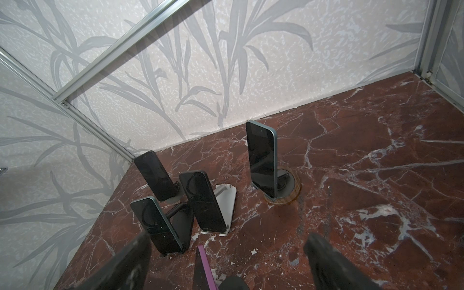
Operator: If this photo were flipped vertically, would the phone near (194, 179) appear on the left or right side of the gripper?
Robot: left
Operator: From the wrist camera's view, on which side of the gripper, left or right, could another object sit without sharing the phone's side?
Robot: right
